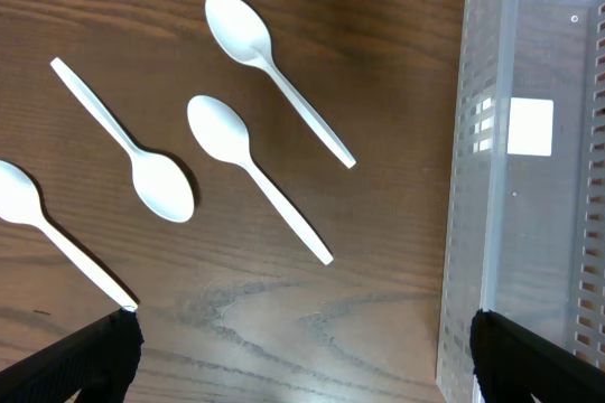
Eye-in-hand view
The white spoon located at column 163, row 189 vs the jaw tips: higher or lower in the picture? higher
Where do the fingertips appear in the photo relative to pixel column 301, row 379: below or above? above
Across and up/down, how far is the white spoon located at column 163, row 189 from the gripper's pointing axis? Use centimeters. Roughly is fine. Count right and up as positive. -11, -4
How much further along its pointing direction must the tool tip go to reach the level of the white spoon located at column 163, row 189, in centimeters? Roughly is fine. 19
